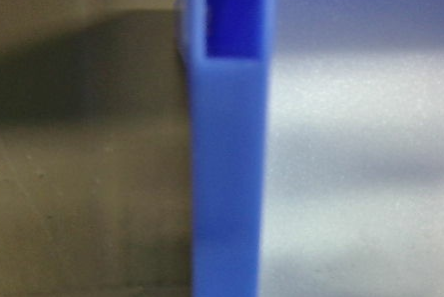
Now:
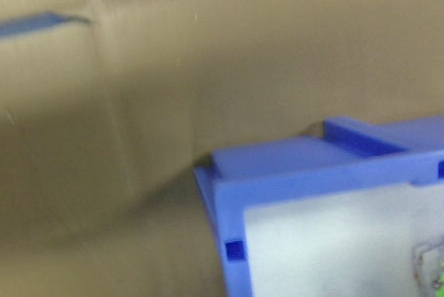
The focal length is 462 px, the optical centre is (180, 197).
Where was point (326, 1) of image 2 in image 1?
out of view
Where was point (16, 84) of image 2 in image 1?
out of view
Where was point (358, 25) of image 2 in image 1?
out of view
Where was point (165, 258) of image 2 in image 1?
[115, 198]
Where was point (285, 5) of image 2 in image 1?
out of view
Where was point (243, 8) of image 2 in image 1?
out of view
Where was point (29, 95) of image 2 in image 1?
out of view
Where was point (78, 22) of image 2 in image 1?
out of view
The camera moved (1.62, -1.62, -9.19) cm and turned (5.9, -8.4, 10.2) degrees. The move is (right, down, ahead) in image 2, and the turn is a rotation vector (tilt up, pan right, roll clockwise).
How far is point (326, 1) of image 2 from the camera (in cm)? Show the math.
Match in image 1: out of view, so can't triangulate
Depth by eye: about 30.6 cm
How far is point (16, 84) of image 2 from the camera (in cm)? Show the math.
Match in image 1: out of view, so can't triangulate
Depth by eye: about 31.1 cm
